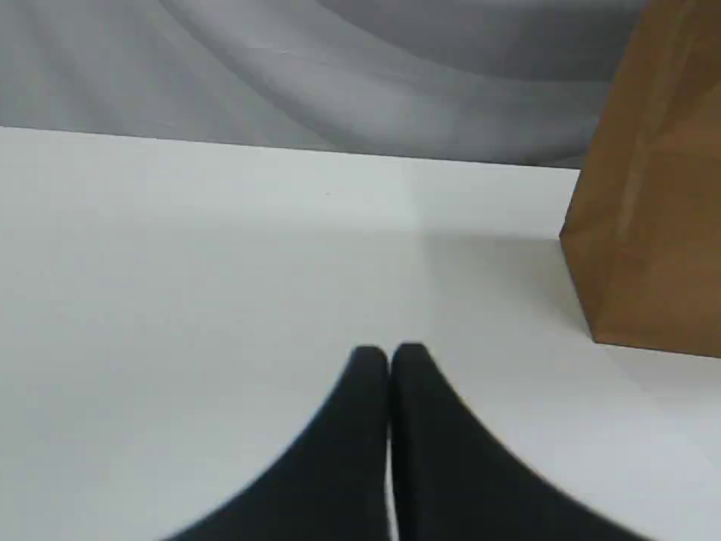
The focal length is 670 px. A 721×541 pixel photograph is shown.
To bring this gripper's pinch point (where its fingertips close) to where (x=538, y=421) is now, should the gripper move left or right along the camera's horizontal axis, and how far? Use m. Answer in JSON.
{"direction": "right", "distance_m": 0.091}

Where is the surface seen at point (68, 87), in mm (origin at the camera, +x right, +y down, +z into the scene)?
(-523, -329, 1220)

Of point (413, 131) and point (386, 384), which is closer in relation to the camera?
point (386, 384)

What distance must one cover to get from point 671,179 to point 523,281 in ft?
0.494

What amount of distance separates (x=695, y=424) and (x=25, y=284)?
409 millimetres

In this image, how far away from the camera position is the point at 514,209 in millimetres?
589

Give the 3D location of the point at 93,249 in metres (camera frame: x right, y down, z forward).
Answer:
(-0.189, -0.015, 0.487)

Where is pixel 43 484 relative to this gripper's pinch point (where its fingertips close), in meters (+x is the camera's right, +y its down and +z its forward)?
(-0.144, 0.071, 0.187)

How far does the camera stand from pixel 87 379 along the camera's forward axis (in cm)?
36.9

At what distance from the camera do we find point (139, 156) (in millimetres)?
626

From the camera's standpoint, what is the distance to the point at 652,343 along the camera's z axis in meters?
0.426

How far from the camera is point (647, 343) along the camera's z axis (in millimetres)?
427

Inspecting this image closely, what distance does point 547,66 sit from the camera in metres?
1.215

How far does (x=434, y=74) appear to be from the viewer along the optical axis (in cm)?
124.1

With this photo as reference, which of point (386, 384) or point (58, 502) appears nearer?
point (386, 384)

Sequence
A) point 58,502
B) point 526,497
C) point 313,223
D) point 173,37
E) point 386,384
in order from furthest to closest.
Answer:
point 173,37, point 313,223, point 58,502, point 386,384, point 526,497

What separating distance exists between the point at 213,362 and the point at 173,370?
2.2cm

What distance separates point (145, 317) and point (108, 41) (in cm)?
93.9

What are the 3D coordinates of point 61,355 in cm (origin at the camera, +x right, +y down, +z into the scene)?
(-16.4, 4.7, 38.4)

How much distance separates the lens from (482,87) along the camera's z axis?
1.250 meters

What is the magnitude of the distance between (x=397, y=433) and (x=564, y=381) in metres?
0.326

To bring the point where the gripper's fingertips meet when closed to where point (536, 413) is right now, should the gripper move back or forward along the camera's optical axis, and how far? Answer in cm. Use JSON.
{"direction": "forward", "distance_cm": 25.0}

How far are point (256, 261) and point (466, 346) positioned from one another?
163 mm

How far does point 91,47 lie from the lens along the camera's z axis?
1194 millimetres

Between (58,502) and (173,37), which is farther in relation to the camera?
(173,37)

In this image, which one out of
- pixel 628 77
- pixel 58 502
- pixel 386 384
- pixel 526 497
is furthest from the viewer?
pixel 628 77

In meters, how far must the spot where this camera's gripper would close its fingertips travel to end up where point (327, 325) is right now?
0.304
